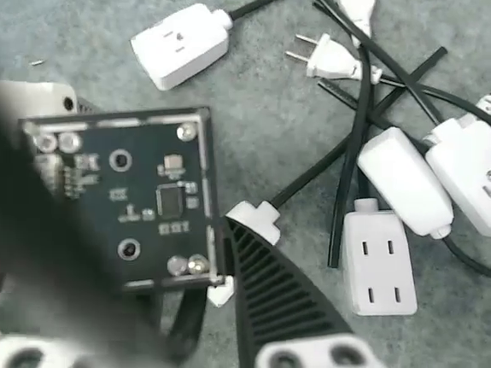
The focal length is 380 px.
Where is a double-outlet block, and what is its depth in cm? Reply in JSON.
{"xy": [380, 260], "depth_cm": 18.4}
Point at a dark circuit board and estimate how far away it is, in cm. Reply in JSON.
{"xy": [128, 198], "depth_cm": 10.0}
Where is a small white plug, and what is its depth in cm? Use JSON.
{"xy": [252, 217], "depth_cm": 19.8}
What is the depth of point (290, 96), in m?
0.224
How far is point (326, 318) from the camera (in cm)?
8.5
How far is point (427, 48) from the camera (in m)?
0.221
